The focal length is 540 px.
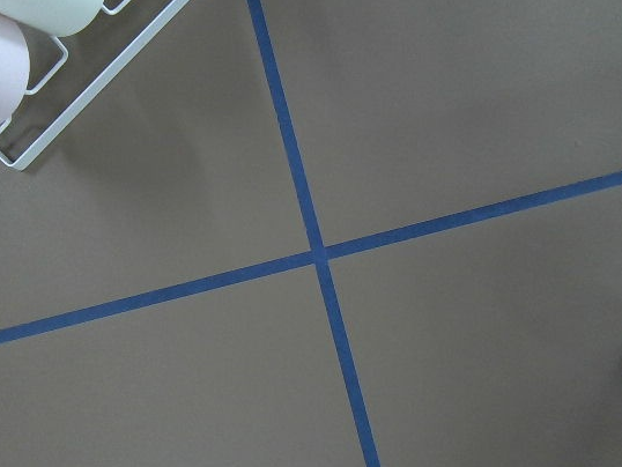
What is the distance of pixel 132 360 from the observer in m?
0.395

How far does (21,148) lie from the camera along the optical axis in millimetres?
410

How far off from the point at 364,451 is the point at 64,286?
254 mm

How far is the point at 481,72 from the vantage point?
1.340 ft

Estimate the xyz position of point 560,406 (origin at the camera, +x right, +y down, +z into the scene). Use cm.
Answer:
(17.9, 12.5, 38.4)

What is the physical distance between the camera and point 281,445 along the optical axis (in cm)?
38.6

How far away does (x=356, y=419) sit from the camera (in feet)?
1.269

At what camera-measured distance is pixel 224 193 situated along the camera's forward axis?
0.405 meters

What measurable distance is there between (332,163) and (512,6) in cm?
18.2

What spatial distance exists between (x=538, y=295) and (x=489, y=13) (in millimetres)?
215

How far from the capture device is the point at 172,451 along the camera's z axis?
388mm

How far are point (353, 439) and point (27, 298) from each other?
26.4 cm

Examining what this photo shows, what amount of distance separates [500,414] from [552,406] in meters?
0.038

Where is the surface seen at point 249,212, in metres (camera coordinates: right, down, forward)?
(-0.046, -0.016, 0.403)

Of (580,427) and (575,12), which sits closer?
(580,427)

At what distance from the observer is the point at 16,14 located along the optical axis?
0.311 metres

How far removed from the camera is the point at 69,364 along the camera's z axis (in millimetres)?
395

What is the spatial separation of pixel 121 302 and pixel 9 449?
136mm

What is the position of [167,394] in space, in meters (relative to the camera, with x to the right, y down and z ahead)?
(-0.106, 0.119, 0.392)

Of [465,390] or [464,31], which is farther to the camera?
[464,31]
